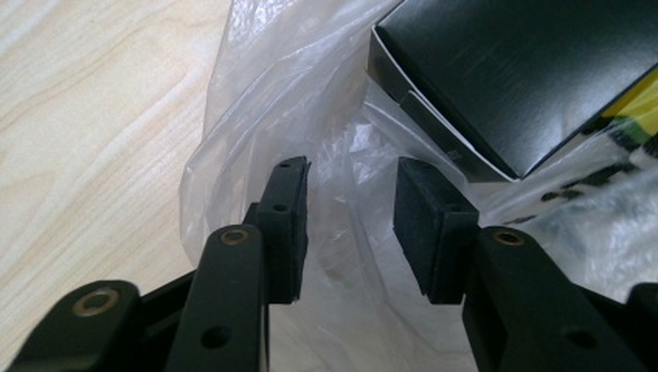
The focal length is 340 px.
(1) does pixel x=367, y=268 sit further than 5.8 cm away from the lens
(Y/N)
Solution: Y.
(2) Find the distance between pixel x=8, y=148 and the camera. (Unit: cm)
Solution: 14.3
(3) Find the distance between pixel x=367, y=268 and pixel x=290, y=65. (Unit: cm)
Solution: 7.8
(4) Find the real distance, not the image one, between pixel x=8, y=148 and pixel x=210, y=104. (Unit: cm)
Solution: 9.1
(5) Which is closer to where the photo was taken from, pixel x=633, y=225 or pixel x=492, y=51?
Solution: pixel x=492, y=51
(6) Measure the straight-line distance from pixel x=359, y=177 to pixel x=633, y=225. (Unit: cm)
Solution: 8.9
